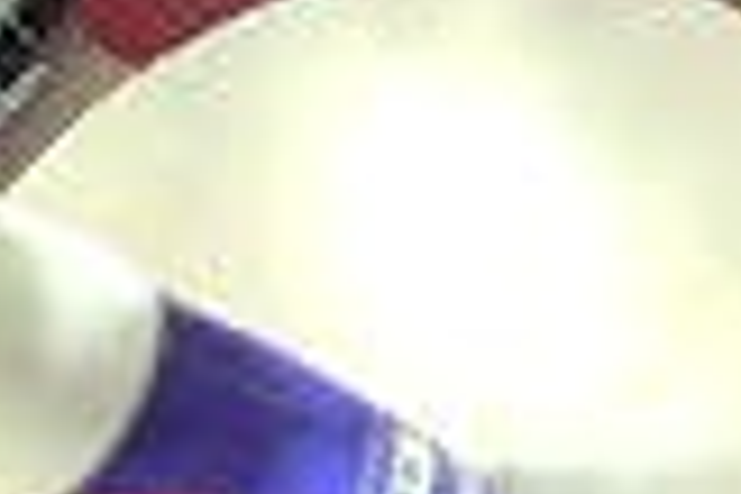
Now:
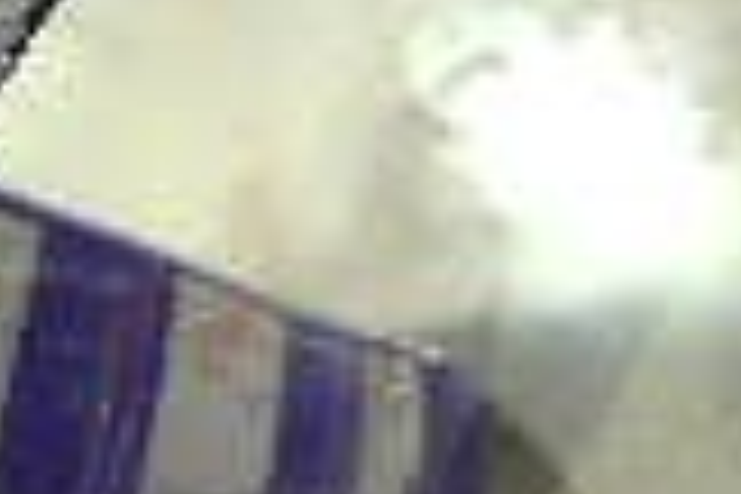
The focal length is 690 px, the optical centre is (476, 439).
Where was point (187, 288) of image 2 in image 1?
[453, 458]
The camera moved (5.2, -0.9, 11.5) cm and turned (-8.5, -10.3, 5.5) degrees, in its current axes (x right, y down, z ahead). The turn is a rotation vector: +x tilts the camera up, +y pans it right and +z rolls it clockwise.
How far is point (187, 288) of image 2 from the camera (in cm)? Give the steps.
Match in image 1: (453, 458)
Lens distortion: too large to triangulate
Depth by eye ≈ 6.0 cm
